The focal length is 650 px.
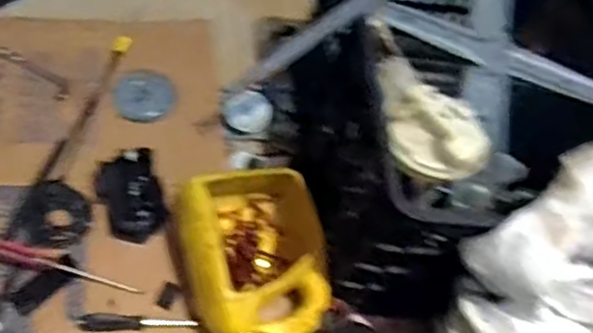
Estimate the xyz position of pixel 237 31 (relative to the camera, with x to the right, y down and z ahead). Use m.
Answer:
(-0.111, -0.242, 1.193)

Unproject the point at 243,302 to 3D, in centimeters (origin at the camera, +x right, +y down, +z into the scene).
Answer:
(-6.6, 16.6, 79.0)

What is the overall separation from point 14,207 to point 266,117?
40.8cm

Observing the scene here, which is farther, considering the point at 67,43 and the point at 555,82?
the point at 67,43

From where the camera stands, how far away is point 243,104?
1.033 meters

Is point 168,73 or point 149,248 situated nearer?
point 149,248

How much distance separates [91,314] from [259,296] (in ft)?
0.710

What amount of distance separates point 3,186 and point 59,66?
242 mm

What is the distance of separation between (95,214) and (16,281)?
14.5 cm

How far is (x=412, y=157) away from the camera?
0.795 meters

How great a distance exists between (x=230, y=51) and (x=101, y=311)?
1.775ft

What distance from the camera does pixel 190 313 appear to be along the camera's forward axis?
2.814ft

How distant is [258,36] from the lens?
1.197m

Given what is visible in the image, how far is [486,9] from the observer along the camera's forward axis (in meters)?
0.835

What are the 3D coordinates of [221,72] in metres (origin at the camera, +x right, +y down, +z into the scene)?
(-0.131, -0.158, 1.113)

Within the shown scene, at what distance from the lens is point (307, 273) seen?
86.6 centimetres

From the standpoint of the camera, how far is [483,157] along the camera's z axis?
32.46 inches

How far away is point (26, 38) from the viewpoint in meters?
1.050

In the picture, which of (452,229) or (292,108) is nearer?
(452,229)

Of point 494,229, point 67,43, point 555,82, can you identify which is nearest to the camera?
point 494,229

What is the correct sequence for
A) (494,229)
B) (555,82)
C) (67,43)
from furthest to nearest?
(67,43) > (555,82) > (494,229)

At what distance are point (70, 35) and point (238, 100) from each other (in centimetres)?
31.8

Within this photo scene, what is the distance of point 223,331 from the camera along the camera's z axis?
0.787m
